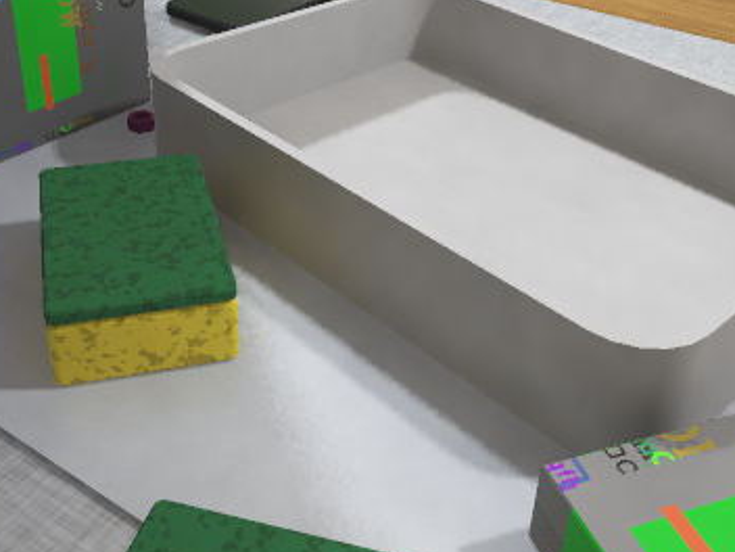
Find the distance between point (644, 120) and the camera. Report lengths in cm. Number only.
50.2
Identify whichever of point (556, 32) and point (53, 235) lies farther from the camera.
point (556, 32)
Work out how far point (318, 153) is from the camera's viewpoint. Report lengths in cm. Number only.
49.6
